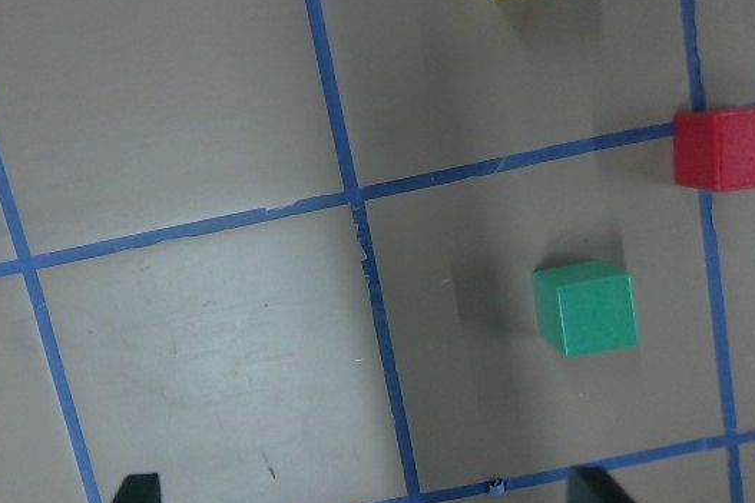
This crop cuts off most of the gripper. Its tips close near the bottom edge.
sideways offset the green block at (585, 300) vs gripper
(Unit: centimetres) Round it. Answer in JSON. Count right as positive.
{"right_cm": 17}
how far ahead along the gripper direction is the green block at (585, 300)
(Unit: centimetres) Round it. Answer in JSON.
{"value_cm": 27}
